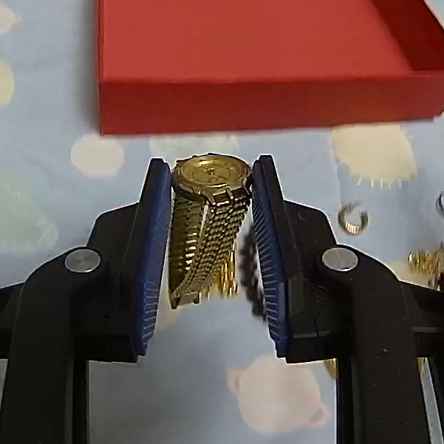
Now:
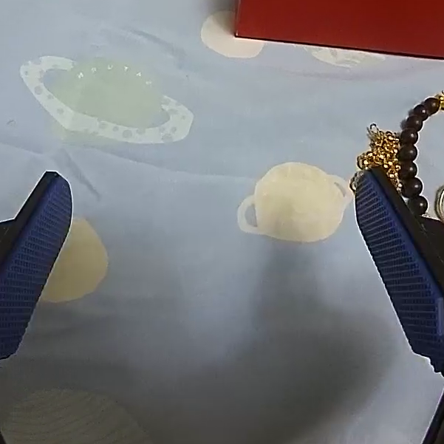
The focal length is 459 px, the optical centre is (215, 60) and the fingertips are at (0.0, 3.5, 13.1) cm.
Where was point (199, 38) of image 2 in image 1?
[68, 157]
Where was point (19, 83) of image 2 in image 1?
out of view
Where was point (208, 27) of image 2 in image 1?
[75, 148]
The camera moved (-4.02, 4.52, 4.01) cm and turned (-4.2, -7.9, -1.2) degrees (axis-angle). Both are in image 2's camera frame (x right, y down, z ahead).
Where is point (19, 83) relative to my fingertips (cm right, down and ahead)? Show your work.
In image 1: out of view, so can't triangulate
Depth ≈ 18.1 cm
Right of the camera ≈ -8.3 cm
Down from the camera ≈ 1.0 cm
From the fingertips = (right, down, depth) − fingertips = (-8.3, 1.0, 18.1) − (0.0, 3.5, 13.1) = (-8.3, -2.5, 5.0) cm
Between the fingers? no
